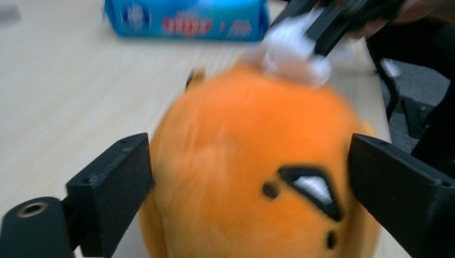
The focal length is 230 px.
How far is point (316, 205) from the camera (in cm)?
8.1
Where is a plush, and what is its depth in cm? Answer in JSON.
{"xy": [284, 153], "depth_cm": 8.9}
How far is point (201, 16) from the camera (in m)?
0.286
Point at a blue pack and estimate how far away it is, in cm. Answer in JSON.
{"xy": [223, 19], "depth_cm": 29.2}
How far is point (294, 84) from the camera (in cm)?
11.6
